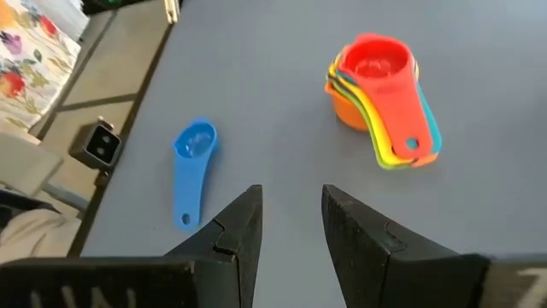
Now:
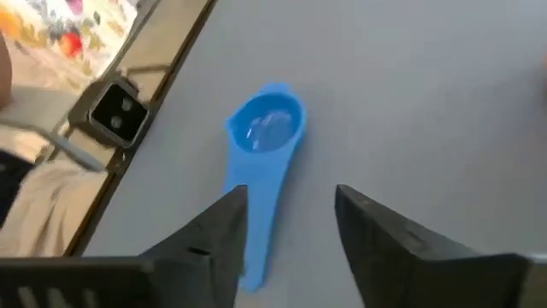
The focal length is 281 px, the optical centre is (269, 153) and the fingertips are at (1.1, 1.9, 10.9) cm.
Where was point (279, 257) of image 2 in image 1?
[207, 212]
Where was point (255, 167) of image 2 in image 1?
[190, 166]
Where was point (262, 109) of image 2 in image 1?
[193, 132]
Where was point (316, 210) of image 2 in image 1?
[226, 187]
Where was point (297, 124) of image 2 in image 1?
[212, 139]
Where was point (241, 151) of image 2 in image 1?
[183, 158]
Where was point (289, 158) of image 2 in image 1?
[208, 159]
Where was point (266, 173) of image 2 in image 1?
[196, 168]
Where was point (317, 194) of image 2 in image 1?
[227, 178]
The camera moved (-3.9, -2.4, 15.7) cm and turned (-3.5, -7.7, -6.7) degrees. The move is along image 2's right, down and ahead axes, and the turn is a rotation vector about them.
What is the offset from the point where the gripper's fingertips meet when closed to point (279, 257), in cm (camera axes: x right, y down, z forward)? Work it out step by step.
Same point in image 1: (207, 212)
Lens distortion: small
With the camera's turn undone = (207, 212) rotated by (3.5, 7.7, 6.7) degrees = (241, 188)
Shift in y = 188 - 257 = -69 px
Pixels from centre = 188 - 153 = 35 px
Depth = (focal length × move down - pixels from centre × move ahead) / shift = (281 × (-2.4) - 35 × 15.7) / (-69) = (-674.4 - 549.5) / (-69) = -1223.9 / (-69) = 17.7 cm
Right of the camera = (x - centre x) × depth / focal length = (279 - 269) × 17.7 / 281 = 0.6 cm
Down from the camera = (y - centre y) × depth / focal length = (257 - 153) × 17.7 / 281 = 6.6 cm
Offset = (right, down, depth) - fingertips = (0.6, 6.6, 17.7) - (1.1, 1.9, 10.9) = (-0.5, 4.7, 6.8) cm
Between the fingers? no
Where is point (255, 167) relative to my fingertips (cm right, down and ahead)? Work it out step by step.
Same point in image 1: (190, 166)
Lens distortion: small
With the camera's turn undone = (190, 166) rotated by (3.5, 7.7, 6.7) degrees = (229, 142)
Shift in x = 229 - 255 = -26 px
Pixels from centre = 229 - 269 = -40 px
Depth = (focal length × move right - pixels from centre × move ahead) / shift = (281 × (-3.9) - (-40) × 15.7) / (-26) = (-1095.9 - (-628)) / (-26) = -467.9 / (-26) = 18.0 cm
Right of the camera = (x - centre x) × depth / focal length = (255 - 269) × 18.0 / 281 = -0.9 cm
Down from the camera = (y - centre y) × depth / focal length = (167 - 153) × 18.0 / 281 = 0.9 cm
Offset = (right, down, depth) - fingertips = (-0.9, 0.9, 18.0) - (1.1, 1.9, 10.9) = (-2.0, -1.0, 7.1) cm
Between the fingers? no
